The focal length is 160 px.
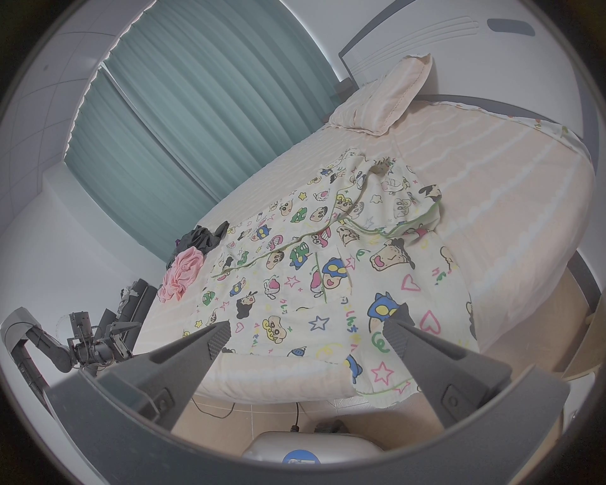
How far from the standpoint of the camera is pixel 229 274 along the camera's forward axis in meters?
0.396

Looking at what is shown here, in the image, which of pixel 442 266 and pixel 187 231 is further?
pixel 187 231

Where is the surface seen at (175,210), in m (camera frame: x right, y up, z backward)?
(-1.561, 0.393, -1.672)

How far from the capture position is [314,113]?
52.79 inches

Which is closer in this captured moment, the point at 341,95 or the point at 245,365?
the point at 245,365

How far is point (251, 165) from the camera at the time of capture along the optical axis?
1540 millimetres

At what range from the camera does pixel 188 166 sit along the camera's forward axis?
4.658 feet

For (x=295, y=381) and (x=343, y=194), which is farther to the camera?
(x=343, y=194)

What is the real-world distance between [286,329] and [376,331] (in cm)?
12.1

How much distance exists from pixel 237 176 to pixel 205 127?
602 mm

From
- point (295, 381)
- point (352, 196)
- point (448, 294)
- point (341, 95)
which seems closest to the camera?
point (448, 294)

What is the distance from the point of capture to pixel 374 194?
0.270m

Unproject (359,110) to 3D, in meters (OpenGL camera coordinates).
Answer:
(0.235, 0.538, -0.530)

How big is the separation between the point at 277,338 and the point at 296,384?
68 mm

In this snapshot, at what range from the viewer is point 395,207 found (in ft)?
0.772

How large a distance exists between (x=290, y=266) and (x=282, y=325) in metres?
0.104

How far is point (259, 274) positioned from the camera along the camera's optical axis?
32.8 cm

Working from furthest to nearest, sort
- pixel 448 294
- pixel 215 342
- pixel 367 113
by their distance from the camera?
pixel 367 113, pixel 448 294, pixel 215 342

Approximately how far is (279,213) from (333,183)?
0.540 feet

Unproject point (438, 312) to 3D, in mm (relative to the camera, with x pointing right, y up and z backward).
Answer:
(134, -68, -124)

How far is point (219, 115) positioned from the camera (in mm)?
1186

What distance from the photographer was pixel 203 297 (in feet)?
1.276

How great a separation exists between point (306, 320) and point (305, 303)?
2.7cm
